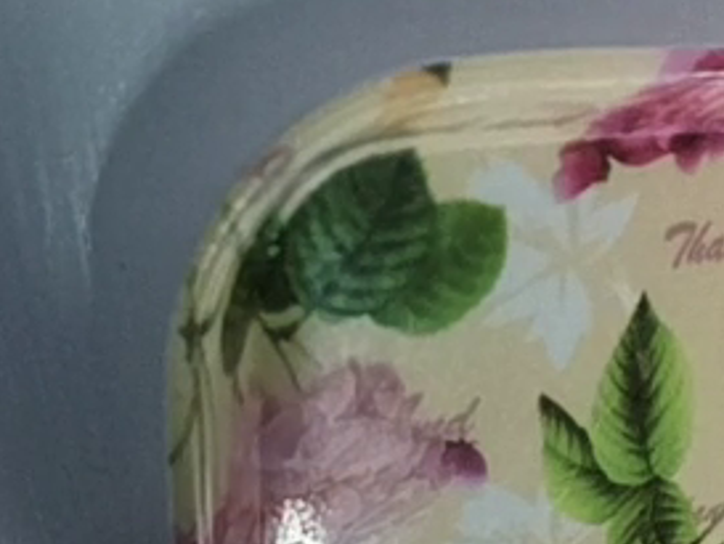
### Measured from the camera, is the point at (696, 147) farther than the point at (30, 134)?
Yes.

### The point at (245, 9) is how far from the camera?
The point at (245, 9) has a depth from the camera of 7.9 cm.

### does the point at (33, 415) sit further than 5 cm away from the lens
Yes.

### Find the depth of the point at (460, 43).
The point at (460, 43) appears at a camera distance of 8.8 cm.

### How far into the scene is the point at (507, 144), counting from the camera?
The estimated depth of the point at (507, 144) from the camera is 9.0 cm.

